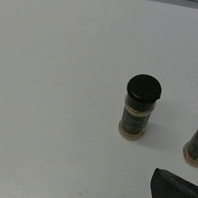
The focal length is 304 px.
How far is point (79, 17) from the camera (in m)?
0.564
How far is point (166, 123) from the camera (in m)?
0.452
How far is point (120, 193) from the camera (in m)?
0.406
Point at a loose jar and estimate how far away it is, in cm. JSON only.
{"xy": [140, 106], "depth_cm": 36.3}
